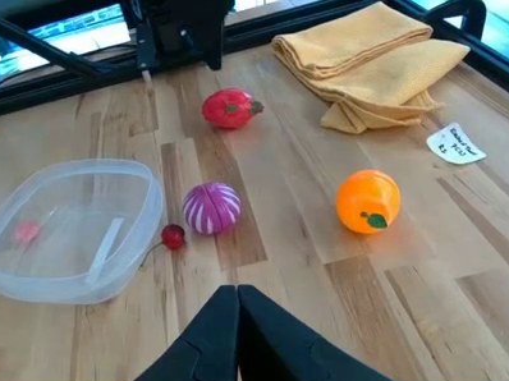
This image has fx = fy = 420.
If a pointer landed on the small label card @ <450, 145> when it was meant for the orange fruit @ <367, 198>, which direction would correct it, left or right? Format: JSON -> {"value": "left"}
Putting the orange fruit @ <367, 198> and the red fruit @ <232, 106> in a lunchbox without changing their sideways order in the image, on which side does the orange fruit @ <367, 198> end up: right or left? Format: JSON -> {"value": "right"}
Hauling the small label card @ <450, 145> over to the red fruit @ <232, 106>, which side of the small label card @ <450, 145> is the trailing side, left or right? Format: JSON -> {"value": "right"}
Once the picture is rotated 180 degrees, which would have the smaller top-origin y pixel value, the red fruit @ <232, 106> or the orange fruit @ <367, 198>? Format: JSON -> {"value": "the orange fruit"}
